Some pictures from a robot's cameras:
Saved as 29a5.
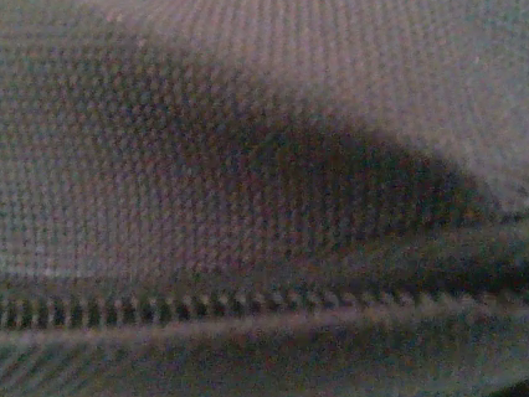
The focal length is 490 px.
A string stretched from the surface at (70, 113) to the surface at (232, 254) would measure 2.4 cm.
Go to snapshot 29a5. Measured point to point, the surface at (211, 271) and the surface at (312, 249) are 1.2 cm apart.
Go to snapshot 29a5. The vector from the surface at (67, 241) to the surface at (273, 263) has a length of 2.3 cm.
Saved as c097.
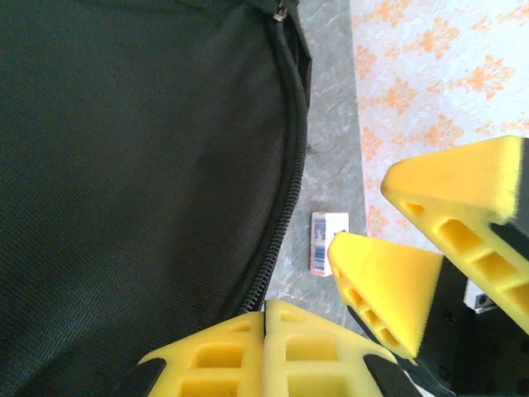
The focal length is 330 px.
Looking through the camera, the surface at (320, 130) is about 42.3 cm away.
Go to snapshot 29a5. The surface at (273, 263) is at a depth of 5.5 cm.
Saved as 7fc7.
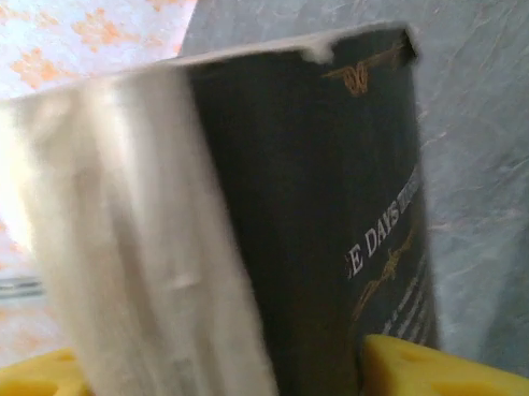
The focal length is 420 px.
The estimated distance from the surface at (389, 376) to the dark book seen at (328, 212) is 3.2 cm.
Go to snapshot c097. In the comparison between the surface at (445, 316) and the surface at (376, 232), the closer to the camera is the surface at (445, 316).
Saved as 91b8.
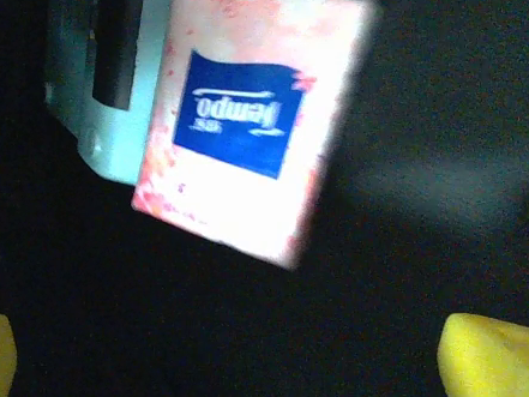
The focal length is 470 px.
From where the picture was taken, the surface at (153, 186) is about 14.9 cm away.
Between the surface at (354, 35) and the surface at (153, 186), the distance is 7.6 cm.
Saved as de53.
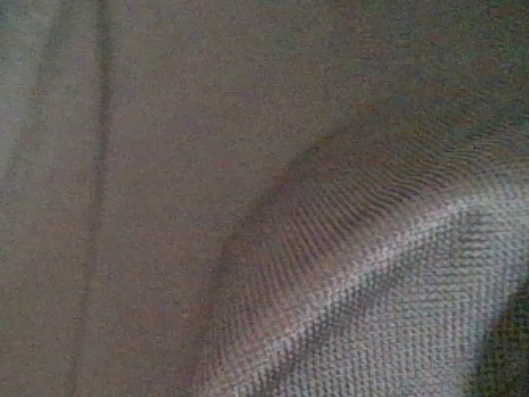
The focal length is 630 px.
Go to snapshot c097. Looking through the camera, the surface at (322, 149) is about 42.8 cm away.
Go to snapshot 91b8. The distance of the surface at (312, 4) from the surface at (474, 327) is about 8.3 cm.
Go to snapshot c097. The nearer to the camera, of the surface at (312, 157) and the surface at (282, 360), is the surface at (282, 360).
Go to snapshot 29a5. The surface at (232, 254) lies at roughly 5.4 cm from the camera.
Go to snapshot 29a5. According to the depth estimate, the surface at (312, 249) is 5.5 cm from the camera.
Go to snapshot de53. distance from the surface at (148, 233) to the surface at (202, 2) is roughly 7.7 cm
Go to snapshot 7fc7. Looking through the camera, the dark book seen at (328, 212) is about 8.0 cm away.
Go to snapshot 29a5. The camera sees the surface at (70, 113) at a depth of 5.3 cm.
